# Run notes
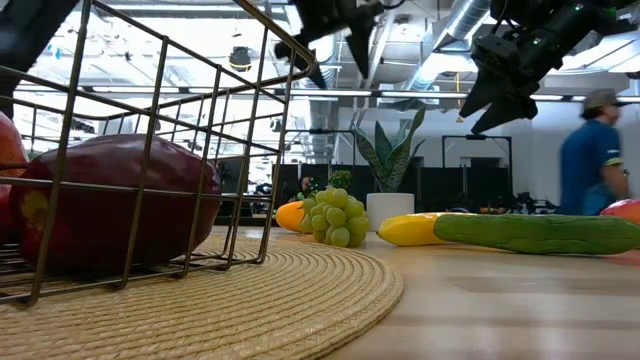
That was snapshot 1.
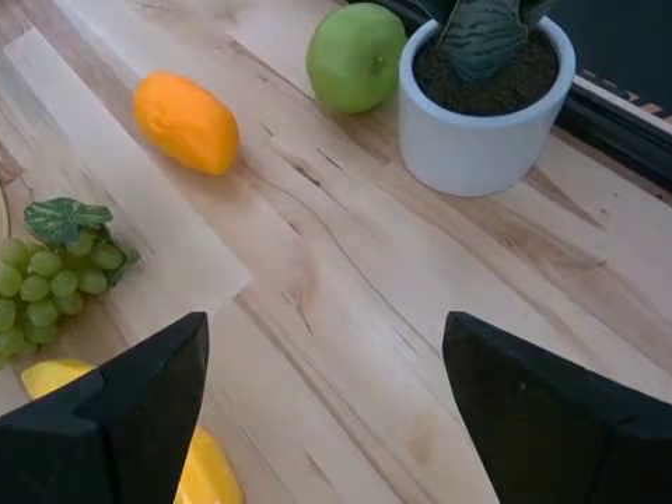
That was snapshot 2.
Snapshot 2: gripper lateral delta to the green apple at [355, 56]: right by 3.5 cm
